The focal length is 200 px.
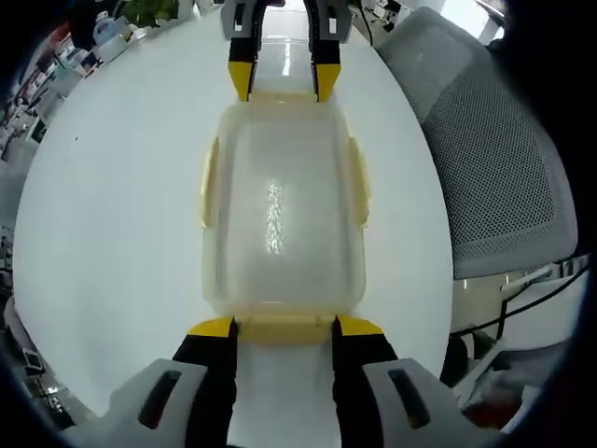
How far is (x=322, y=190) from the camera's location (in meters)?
0.142

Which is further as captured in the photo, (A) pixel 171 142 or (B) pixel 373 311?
(A) pixel 171 142

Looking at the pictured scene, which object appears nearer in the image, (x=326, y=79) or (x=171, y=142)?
(x=326, y=79)

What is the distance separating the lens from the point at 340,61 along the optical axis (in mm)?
122

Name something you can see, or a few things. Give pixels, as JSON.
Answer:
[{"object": "grey mesh chair", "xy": [504, 168]}, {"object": "round white table", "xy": [112, 216]}, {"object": "clear plastic container", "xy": [280, 205]}]

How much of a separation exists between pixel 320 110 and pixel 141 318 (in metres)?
0.259

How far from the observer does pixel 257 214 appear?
136mm

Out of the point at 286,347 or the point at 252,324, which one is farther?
the point at 286,347

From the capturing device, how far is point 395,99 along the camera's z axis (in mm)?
204

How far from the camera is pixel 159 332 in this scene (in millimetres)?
128

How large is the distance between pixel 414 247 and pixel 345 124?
141 mm

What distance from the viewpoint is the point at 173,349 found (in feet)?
0.413

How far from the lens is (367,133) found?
183 mm

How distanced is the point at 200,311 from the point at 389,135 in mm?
253

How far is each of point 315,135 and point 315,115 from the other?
0.081 feet

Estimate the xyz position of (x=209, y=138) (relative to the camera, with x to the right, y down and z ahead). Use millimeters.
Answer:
(-85, -89, 174)

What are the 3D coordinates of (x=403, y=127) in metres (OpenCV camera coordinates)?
(0.134, -0.120, 0.190)

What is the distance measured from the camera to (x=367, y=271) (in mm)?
150
